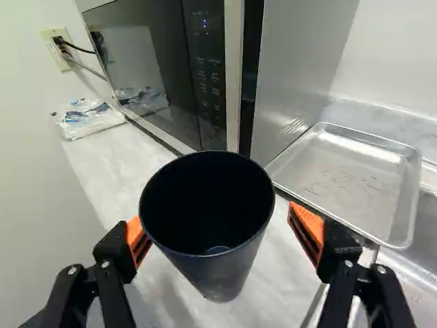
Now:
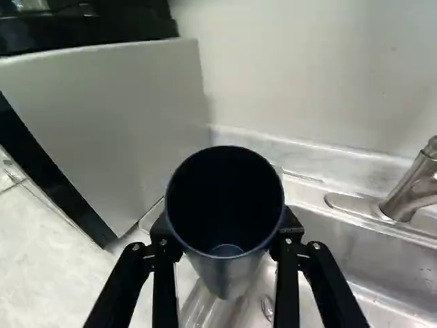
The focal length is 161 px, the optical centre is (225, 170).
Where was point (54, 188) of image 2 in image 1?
[247, 100]
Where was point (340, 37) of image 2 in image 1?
out of view
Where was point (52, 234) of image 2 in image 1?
hidden
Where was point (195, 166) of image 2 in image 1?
moved
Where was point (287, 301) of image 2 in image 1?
on the gripper
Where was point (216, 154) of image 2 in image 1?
moved
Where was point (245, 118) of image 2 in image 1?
[380, 85]
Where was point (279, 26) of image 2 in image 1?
out of view
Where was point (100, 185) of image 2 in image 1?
[266, 115]
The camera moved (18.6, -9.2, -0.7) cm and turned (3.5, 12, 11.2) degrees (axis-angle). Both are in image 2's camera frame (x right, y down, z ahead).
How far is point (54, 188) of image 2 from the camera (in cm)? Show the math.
Same point in image 1: (247, 100)
Lens distortion: small
With the camera's turn undone = (247, 100) rotated by (-3.5, -12, -11.2) degrees = (200, 112)
Parallax in x = 200 - 54 = 146 px
Pixels from centre = 200 - 225 = -25 px
Depth = (focal length × move right - pixels from centre × move ahead) / parallax = (161 × 18.6 - (-25) × (-0.7)) / 146 = (2994.6 - 17.5) / 146 = 2977.1 / 146 = 20.4 cm
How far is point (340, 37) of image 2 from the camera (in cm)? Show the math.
Same point in image 1: out of view, so can't triangulate
Estimated depth ≈ 28.6 cm
